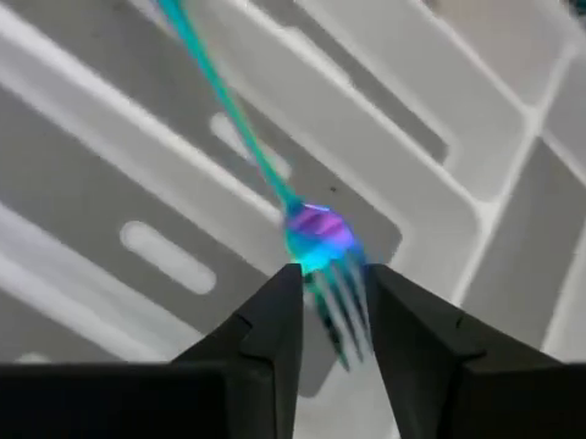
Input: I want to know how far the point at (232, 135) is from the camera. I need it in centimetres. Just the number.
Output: 18.6
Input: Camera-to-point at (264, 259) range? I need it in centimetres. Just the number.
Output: 19.0
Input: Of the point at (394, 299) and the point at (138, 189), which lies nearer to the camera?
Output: point at (394, 299)
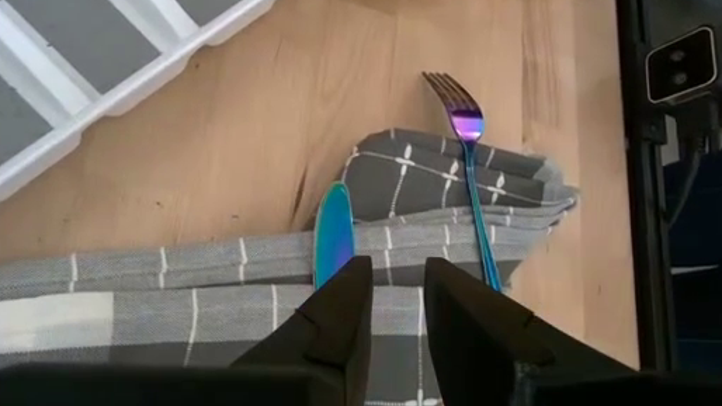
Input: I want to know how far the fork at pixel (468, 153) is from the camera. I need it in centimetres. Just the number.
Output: 25.5
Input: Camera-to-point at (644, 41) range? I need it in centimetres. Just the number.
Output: 35.6
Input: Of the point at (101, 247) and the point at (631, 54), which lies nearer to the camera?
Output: point at (101, 247)
